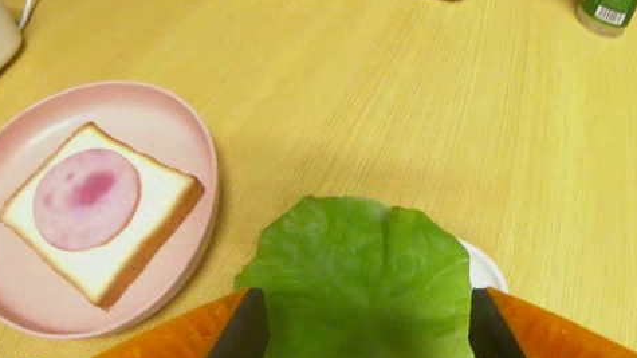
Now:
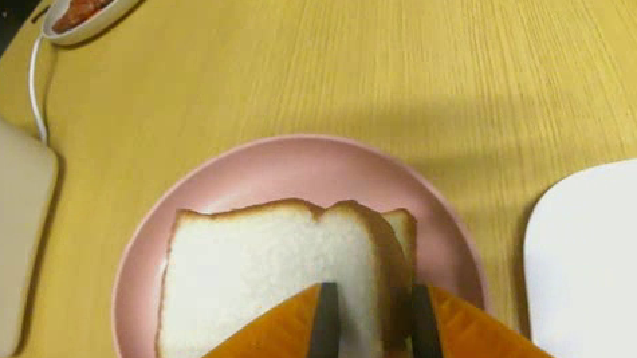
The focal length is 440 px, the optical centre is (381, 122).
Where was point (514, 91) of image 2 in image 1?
[350, 134]
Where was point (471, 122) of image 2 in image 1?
[299, 143]
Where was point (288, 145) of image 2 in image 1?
[159, 104]
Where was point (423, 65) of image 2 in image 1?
[299, 88]
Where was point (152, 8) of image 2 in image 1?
out of view
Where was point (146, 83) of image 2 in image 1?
[109, 22]
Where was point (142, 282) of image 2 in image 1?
[11, 155]
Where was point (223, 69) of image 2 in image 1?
[165, 34]
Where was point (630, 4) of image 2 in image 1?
[511, 104]
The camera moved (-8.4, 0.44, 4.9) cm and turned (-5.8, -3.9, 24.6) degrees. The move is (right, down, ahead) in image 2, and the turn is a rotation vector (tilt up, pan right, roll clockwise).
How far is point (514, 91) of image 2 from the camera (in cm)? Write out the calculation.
In image 1: (350, 134)
Lens distortion: small
With the camera's turn undone = (350, 134) rotated by (5.8, 3.9, -24.6) degrees = (377, 96)
Parallax in x = 377 - 514 = -137 px
Pixels from centre = 377 - 381 = -4 px
Depth = (focal length * move right - pixels from centre * move ahead) / parallax = (440 * (-8.4) - (-4) * 4.9) / (-137) = (-3696 - (-19.6)) / (-137) = -3676.4 / (-137) = 26.8 cm
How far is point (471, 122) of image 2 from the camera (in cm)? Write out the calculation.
In image 1: (299, 143)
Lens distortion: small
With the camera's turn undone = (299, 143) rotated by (5.8, 3.9, -24.6) degrees = (336, 125)
Parallax in x = 336 - 471 = -135 px
Pixels from centre = 336 - 381 = -45 px
Depth = (focal length * move right - pixels from centre * move ahead) / parallax = (440 * (-8.4) - (-45) * 4.9) / (-135) = (-3696 - (-220.5)) / (-135) = -3475.5 / (-135) = 25.7 cm
